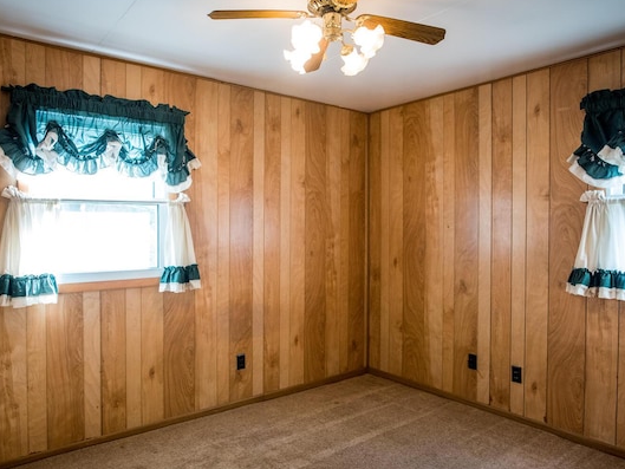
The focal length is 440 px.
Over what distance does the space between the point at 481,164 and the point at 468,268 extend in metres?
0.80

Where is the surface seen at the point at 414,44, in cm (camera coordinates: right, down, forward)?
(59, -111, 260)

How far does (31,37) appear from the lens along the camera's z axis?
8.00 feet

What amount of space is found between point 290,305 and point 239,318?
0.48m

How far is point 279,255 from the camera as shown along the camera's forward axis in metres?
3.59

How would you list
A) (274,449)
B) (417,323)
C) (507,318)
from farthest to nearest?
(417,323) > (507,318) > (274,449)

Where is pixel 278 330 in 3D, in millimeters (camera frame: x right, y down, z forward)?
(-282, 779, 3582)

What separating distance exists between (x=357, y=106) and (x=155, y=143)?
1904 mm

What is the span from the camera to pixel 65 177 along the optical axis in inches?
104

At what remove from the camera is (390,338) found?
13.2 ft

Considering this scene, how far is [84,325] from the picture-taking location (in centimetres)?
268

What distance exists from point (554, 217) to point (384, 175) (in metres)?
1.50

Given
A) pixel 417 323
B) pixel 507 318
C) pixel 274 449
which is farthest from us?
pixel 417 323

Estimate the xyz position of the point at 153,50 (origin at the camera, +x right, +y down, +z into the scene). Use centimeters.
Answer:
(-98, -113, 266)

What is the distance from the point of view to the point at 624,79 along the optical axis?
8.75 feet

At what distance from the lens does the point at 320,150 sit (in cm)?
384

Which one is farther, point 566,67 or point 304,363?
point 304,363

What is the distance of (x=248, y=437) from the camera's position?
2848 mm

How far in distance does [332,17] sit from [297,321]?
2540 mm

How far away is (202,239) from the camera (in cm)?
315

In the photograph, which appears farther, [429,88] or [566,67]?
[429,88]

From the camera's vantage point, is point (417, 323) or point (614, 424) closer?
point (614, 424)

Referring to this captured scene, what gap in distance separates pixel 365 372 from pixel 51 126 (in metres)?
3.25
